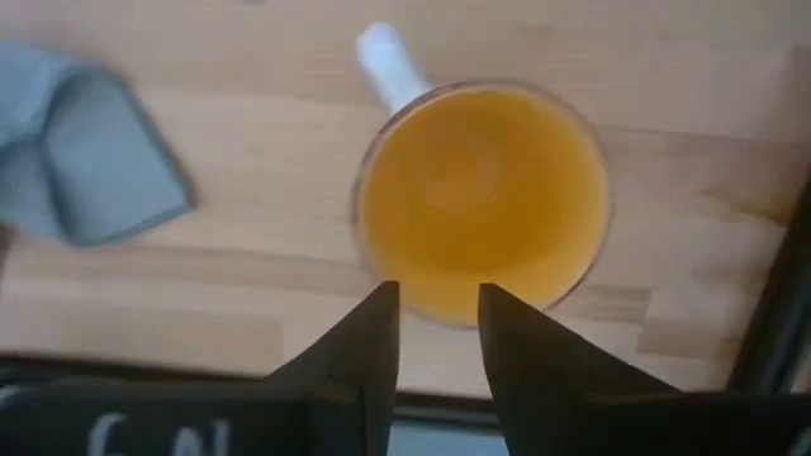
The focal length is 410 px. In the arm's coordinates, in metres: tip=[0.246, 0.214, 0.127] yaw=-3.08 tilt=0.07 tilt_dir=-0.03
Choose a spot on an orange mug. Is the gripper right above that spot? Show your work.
Orange mug: at (483, 200)
Where the gripper would land: (437, 180)
Gap right in the image ≈ 0.026 m
Gap up in the image ≈ -0.011 m
Image right, in the arm's axes = (cos(yaw), sin(yaw)) = (cos(-3.08), sin(-3.08)) = (-0.998, -0.062)
Image up, in the arm's axes = (-sin(yaw), cos(yaw)) = (0.062, -0.998)
Move = gap right * image right + gap up * image up = 0.026 * (-0.998, -0.062) + (-0.011) * (0.062, -0.998) = (-0.027, 0.009) m
Target = tip + move = (0.246, 0.214) + (-0.027, 0.009) = (0.219, 0.223) m
Length of the move = sqrt((-0.027)^2 + 0.009^2) = 0.028 m
Lined up (within 0.02 m)? 0.028 >= 0.02, so no
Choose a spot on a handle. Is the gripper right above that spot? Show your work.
Handle: at (395, 76)
Where the gripper would land: (437, 180)
Gap right in the image ≈ -0.017 m
Gap up in the image ≈ 0.055 m
Image right, in the arm's axes = (cos(yaw), sin(yaw)) = (cos(-3.08), sin(-3.08)) = (-0.998, -0.062)
Image up, in the arm's axes = (-sin(yaw), cos(yaw)) = (0.062, -0.998)
Move = gap right * image right + gap up * image up = -0.017 * (-0.998, -0.062) + 0.055 * (0.062, -0.998) = (0.020, -0.054) m
Target = tip + move = (0.246, 0.214) + (0.020, -0.054) = (0.266, 0.160) m
Length of the move = sqrt(0.020^2 + (-0.054)^2) = 0.058 m
Lined up (within 0.02 m)? 0.058 >= 0.02, so no
